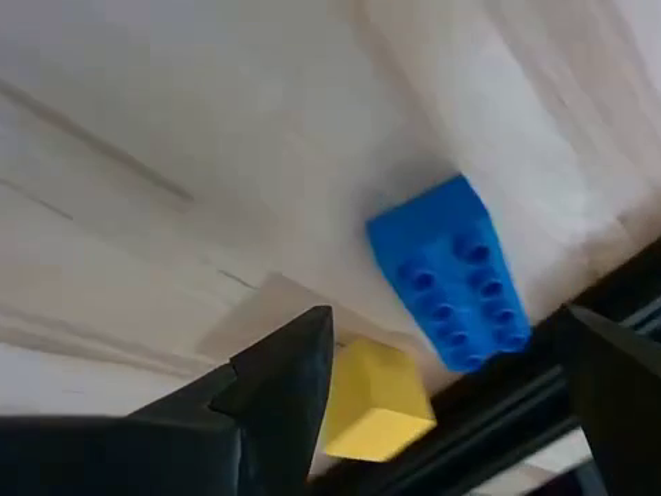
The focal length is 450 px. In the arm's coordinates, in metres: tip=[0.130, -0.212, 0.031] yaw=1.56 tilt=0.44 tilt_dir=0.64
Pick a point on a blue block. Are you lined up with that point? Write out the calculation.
Blue block: pixel (455, 281)
Where the gripper would land: (421, 283)
Gap right in the image ≈ 0.011 m
Gap up in the image ≈ -0.003 m
Image right, in the arm's axes = (cos(yaw), sin(yaw)) = (cos(1.56), sin(1.56)) = (0.011, 1.000)
Image up, in the arm's axes = (-sin(yaw), cos(yaw)) = (-1.000, 0.011)
Move = gap right × image right + gap up × image up = 0.011 × (0.011, 1.000) + (-0.003) × (-1.000, 0.011) = (0.003, 0.011) m
Goal = tip + move = (0.130, -0.212) + (0.003, 0.011) = (0.133, -0.201) m
Distance to move = √(0.003² + 0.011²) = 0.011 m
Lined up (within 0.02 m)? 0.011 < 0.02, so yes
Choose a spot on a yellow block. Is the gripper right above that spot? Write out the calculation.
Yellow block: pixel (375, 404)
Where the gripper would land: (421, 283)
Gap right in the image ≈ -0.014 m
Gap up in the image ≈ -0.047 m
Image right, in the arm's axes = (cos(yaw), sin(yaw)) = (cos(1.56), sin(1.56)) = (0.011, 1.000)
Image up, in the arm's axes = (-sin(yaw), cos(yaw)) = (-1.000, 0.011)
Move = gap right × image right + gap up × image up = -0.014 × (0.011, 1.000) + (-0.047) × (-1.000, 0.011) = (0.047, -0.015) m
Goal = tip + move = (0.130, -0.212) + (0.047, -0.015) = (0.177, -0.227) m
Distance to move = √(0.047² + (-0.015)²) = 0.049 m
Lined up (within 0.02 m)? 0.049 ≥ 0.02, so no
